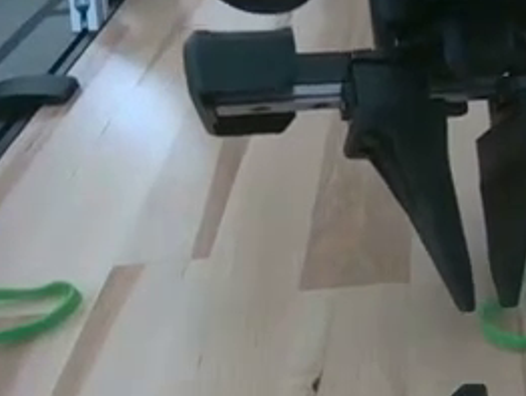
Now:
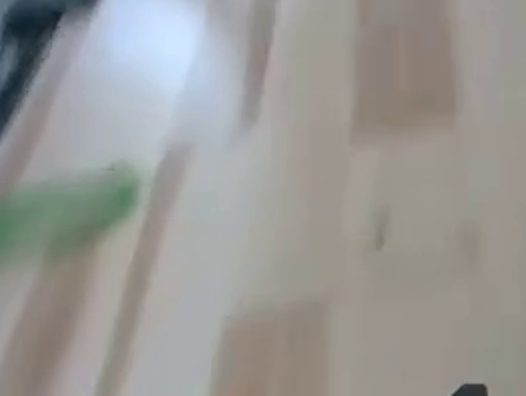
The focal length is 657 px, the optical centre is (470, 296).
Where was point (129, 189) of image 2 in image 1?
[71, 300]
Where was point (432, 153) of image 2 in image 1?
[373, 311]
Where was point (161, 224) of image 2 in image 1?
[97, 342]
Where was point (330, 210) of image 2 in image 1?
[268, 353]
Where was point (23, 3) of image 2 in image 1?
out of view
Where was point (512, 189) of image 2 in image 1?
[443, 359]
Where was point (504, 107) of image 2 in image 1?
hidden
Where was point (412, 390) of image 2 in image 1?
out of view
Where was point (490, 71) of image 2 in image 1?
hidden
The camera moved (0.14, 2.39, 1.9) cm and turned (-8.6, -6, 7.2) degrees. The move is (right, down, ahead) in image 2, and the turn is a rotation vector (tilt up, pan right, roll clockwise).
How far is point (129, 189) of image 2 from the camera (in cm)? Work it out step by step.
Match in image 1: (71, 300)
Lens distortion: small
Corrected for the turn = (71, 300) rotated by (8.6, 6, -7.2) degrees = (156, 247)
Parallax in y = 247 − 189 = 58 px
Pixels from centre = 247 − 296 = -49 px
Depth = (focal length × move down − pixels from centre × move ahead) ÷ parallax = (657 × 2.39 − (-49) × 1.9) ÷ 58 = (1570.23 − (-93.1)) ÷ 58 = 1663.33 ÷ 58 = 28.7 cm
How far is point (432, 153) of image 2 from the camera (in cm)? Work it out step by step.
Match in image 1: (373, 311)
Lens distortion: small
Corrected for the turn = (373, 311) rotated by (8.6, 6, -7.2) degrees = (438, 220)
Parallax in y = 220 − 153 = 67 px
Pixels from centre = 220 − 296 = -76 px
Depth = (focal length × move down − pixels from centre × move ahead) ÷ parallax = (657 × 2.39 − (-76) × 1.9) ÷ 67 = (1570.23 − (-144.4)) ÷ 67 = 1714.63 ÷ 67 = 25.6 cm
